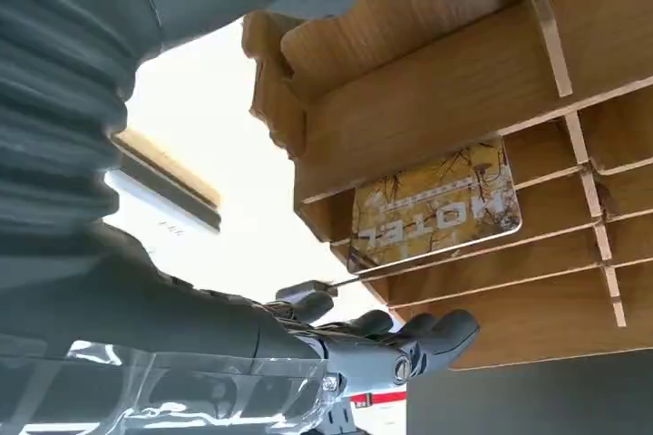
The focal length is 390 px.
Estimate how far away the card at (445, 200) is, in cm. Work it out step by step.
Actual size ≈ 5.3 cm
Edges: (351, 227), (511, 183)
Size in pixels = √((511 − 351)² + (227 − 183)²) = 166 px
Depth = focal length × actual size / size in pixels = 390 × 5.3 / 166 = 12.5 cm
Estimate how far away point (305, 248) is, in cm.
41.0
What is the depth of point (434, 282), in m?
0.193
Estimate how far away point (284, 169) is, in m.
0.278
